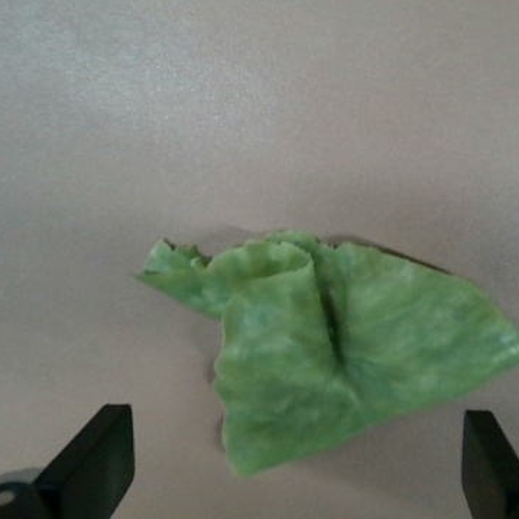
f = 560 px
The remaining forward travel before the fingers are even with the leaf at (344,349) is 4.5 cm.
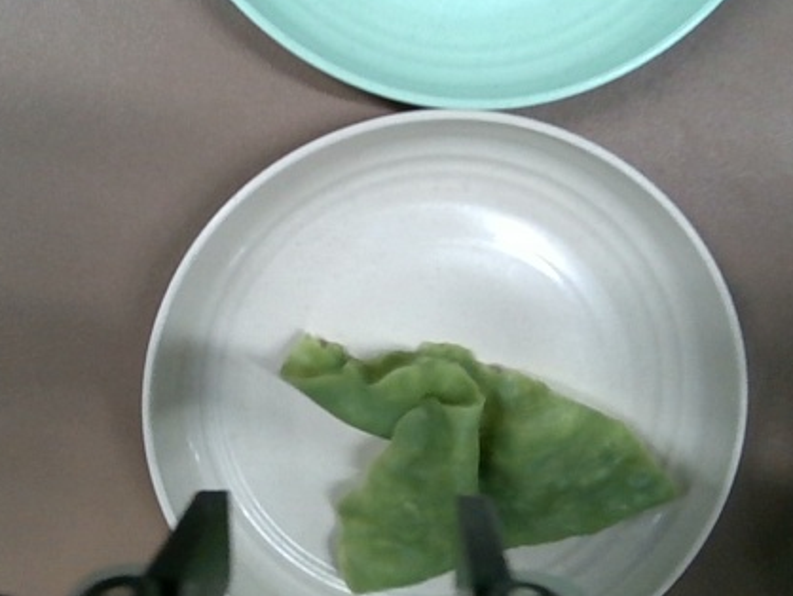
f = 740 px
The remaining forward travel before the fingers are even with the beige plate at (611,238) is 8.1 cm.
